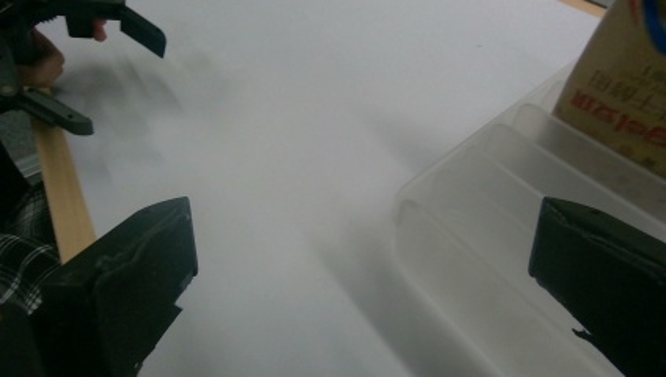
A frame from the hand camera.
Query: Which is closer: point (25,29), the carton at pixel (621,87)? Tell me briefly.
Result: The carton at pixel (621,87), by the look of it.
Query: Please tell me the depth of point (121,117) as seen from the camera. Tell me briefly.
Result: Around 30.9 cm.
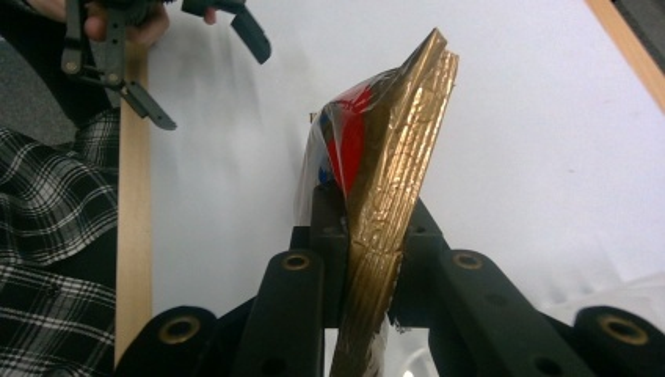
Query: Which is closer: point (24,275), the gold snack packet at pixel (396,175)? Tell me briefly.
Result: The gold snack packet at pixel (396,175), by the look of it.
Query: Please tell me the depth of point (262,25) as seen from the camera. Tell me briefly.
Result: Around 35.3 cm.
